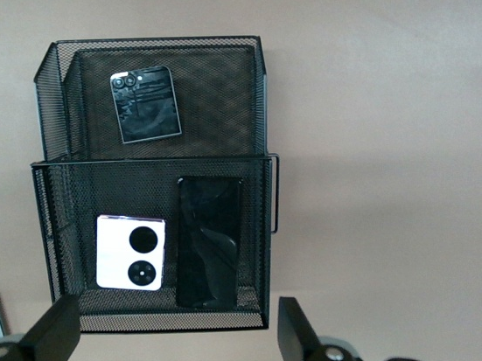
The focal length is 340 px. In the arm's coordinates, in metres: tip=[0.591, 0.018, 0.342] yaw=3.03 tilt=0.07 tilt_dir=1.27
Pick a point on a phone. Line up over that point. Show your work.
Phone: pixel (144, 98)
Going straight down, the gripper lands at: (194, 202)
Offset right in the picture ≈ -0.058 m
Offset up in the picture ≈ 0.115 m
Picture right, in the arm's axes = (cos(yaw), sin(yaw)) = (cos(3.03), sin(3.03)) = (-0.994, 0.111)
Picture up, in the arm's axes = (-sin(yaw), cos(yaw)) = (-0.111, -0.994)
Move = offset right · picture right + offset up · picture up = -0.058 · (-0.994, 0.111) + 0.115 · (-0.111, -0.994) = (0.045, -0.121) m
Goal = tip + move = (0.591, 0.018) + (0.045, -0.121) = (0.636, -0.103) m
Length of the move = √(0.045² + (-0.121)²) = 0.129 m
Lined up to begin with (within 0.02 m)? 0.129 ≥ 0.02, so no
